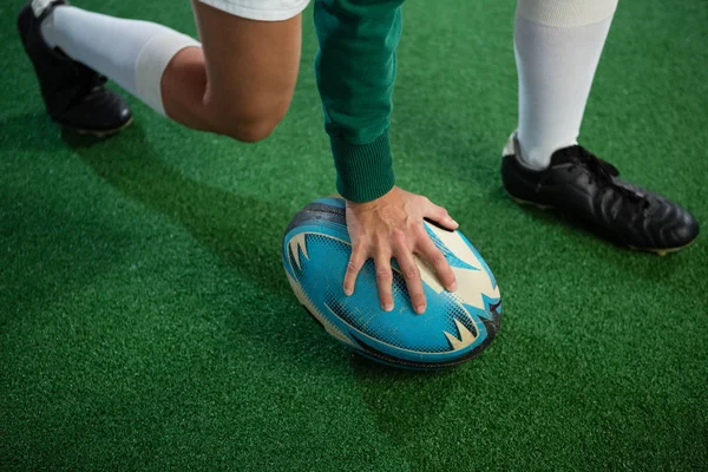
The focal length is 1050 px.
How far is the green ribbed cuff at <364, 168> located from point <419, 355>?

approx. 0.23 m

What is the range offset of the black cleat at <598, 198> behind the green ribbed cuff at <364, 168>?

approx. 0.25 m

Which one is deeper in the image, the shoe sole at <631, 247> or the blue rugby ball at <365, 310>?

the shoe sole

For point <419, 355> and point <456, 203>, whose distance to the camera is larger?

point <456, 203>

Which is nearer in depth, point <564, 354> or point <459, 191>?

point <564, 354>

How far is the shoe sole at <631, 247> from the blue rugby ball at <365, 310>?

approx. 0.45 m

